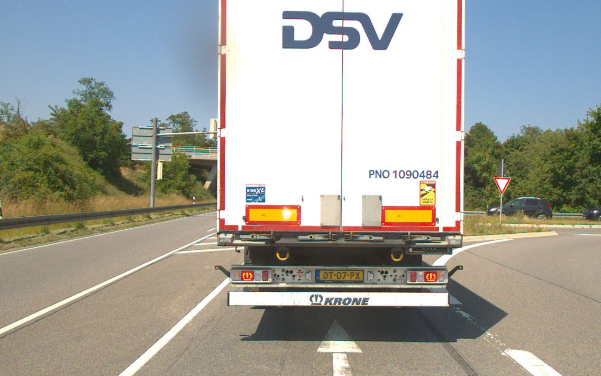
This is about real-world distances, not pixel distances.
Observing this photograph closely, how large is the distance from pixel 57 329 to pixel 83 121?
219 feet

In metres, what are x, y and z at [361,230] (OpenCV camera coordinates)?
(0.62, 0.42, 6.92)

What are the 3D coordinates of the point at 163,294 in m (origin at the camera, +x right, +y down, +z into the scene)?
(-2.12, 1.59, 10.66)

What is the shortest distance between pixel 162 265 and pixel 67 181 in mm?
22994

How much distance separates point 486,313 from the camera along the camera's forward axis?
909cm

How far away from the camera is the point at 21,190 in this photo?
111 ft

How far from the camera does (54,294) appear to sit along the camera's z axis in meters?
10.6

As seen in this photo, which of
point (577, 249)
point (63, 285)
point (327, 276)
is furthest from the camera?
point (577, 249)

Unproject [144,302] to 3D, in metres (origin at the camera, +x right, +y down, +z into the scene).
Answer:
(-2.23, 1.57, 9.81)

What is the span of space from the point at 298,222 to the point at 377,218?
0.91m

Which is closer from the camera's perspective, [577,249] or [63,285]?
[63,285]

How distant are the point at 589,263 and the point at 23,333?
1433cm

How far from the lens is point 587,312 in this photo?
9.06m

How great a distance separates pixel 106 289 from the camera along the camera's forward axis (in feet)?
36.3

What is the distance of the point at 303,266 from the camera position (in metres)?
9.91

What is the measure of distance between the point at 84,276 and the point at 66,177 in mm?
24080

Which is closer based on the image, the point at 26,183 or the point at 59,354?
the point at 59,354

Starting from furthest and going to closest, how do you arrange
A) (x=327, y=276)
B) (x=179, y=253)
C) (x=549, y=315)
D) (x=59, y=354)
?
(x=179, y=253) → (x=549, y=315) → (x=327, y=276) → (x=59, y=354)

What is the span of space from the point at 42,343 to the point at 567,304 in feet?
23.7

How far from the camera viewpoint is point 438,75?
289 inches

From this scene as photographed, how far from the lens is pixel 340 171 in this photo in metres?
7.20

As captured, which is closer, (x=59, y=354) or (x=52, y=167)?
(x=59, y=354)

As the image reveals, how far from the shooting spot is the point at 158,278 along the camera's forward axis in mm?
12590
